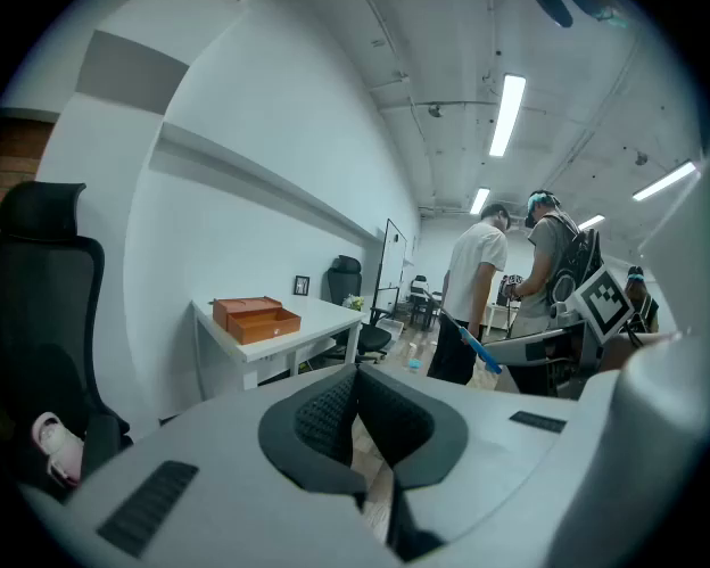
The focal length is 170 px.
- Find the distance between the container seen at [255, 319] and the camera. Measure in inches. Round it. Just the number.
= 25
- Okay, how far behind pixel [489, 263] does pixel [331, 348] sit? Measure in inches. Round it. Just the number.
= 47
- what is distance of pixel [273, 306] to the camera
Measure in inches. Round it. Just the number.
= 28
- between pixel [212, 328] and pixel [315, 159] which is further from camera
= pixel [315, 159]
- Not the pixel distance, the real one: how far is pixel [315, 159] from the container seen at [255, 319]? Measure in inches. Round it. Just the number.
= 47
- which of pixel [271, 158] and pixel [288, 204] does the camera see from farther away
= pixel [288, 204]
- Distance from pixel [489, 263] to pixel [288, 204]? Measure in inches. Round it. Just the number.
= 57
